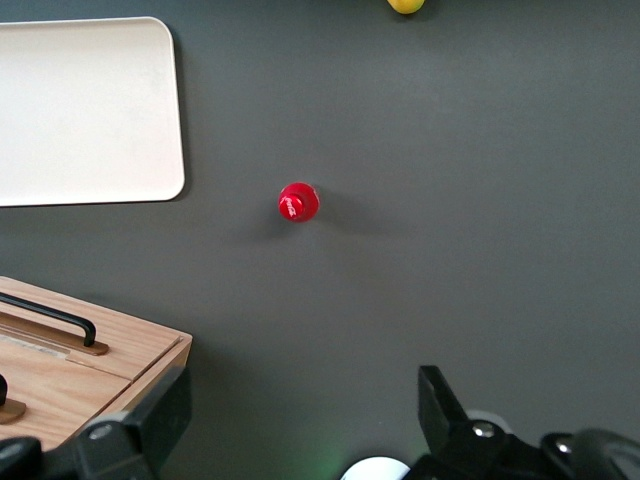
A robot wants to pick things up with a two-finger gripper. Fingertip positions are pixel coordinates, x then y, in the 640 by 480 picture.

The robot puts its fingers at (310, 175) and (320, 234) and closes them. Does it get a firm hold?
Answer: No

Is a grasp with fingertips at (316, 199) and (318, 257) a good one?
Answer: No

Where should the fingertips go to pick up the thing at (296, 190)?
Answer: [[296, 175], [299, 235]]

